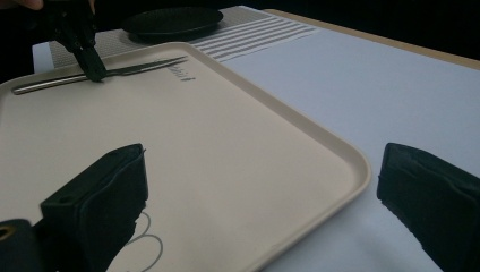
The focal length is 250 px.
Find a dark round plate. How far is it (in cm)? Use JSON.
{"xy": [177, 20], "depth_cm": 53.0}
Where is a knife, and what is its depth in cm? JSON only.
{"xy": [22, 88], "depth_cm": 32.0}
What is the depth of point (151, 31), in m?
0.484
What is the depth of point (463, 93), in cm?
29.4
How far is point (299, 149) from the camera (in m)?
0.221
